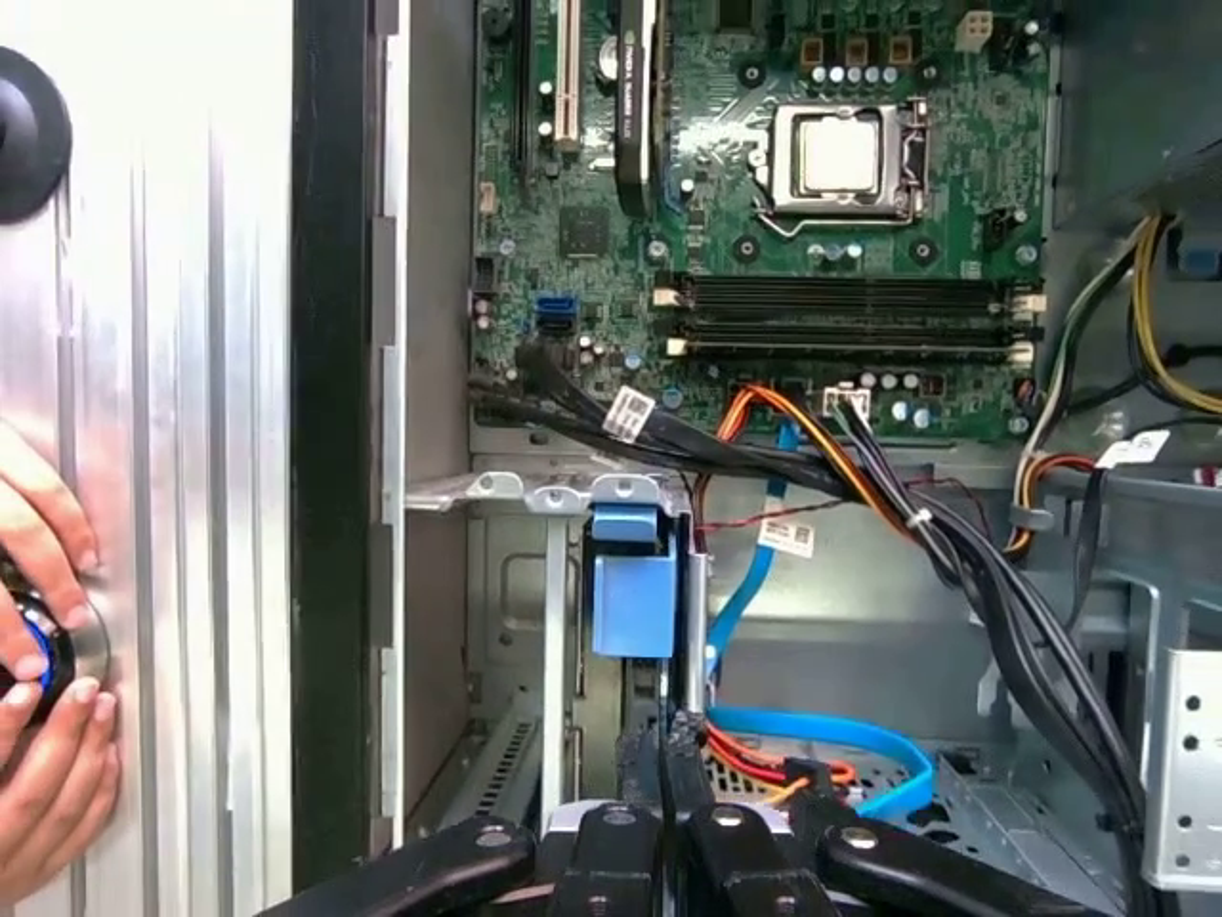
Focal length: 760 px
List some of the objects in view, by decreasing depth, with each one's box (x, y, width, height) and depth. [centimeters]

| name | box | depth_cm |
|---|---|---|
| green computer motherboard | [472, 0, 578, 441] | 32.7 |
| black round disc | [733, 235, 27, 29] | 32.7 |
| black round disc | [737, 61, 29, 27] | 32.4 |
| blue plastic latch | [1180, 248, 42, 33] | 32.3 |
| black RAM slot | [676, 275, 332, 44] | 32.2 |
| black round disc | [909, 239, 30, 28] | 32.2 |
| silver CPU processor | [752, 99, 176, 125] | 31.9 |
| black RAM slot | [678, 325, 338, 38] | 31.7 |
| black cable bundle | [474, 346, 704, 571] | 23.2 |
| blue plastic latch | [592, 516, 88, 143] | 19.8 |
| blue plastic latch | [592, 504, 67, 40] | 19.2 |
| open metal computer case | [0, 0, 1222, 917] | 18.6 |

